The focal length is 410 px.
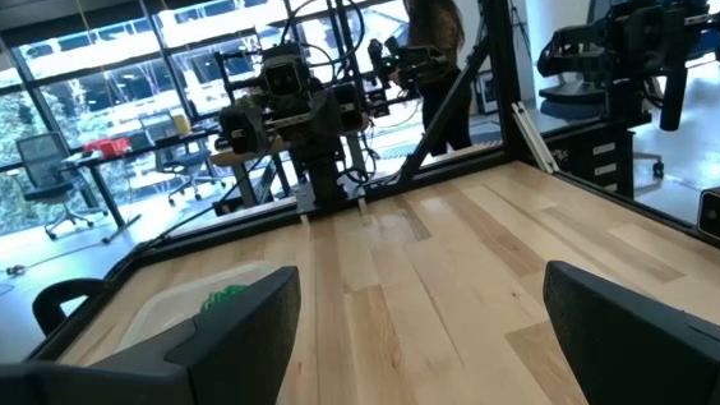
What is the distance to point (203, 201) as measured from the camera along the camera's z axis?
155.63 inches

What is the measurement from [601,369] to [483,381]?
261mm

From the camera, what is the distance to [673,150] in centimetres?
285.0

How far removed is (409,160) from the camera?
76.9cm

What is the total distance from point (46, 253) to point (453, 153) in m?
4.435

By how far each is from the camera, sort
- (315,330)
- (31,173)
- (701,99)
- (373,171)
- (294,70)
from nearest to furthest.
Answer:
(315,330) → (294,70) → (373,171) → (701,99) → (31,173)

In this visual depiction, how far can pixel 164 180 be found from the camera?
4.272 metres

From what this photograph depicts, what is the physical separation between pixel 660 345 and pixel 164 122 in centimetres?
463.5

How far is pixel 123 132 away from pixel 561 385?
4.676 m

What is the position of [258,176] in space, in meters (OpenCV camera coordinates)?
(-0.545, -0.137, 2.270)

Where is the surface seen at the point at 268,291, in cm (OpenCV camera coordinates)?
(-1.9, 1.9, 8.8)

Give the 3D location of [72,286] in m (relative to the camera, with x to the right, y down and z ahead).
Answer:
(-0.439, 0.129, 0.649)

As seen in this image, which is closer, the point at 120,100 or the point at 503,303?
the point at 503,303

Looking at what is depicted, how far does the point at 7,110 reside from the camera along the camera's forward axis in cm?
403.9

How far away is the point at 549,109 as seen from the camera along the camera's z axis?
7.561ft

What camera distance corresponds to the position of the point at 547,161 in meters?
0.691

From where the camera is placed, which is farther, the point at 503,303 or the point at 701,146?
the point at 701,146

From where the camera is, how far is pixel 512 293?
404mm

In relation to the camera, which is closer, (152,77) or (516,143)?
(516,143)

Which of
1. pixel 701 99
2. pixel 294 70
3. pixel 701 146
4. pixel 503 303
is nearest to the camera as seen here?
pixel 503 303

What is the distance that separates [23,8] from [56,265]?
7.606 feet

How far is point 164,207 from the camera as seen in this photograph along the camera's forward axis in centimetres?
419.0

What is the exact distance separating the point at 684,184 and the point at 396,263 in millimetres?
2635
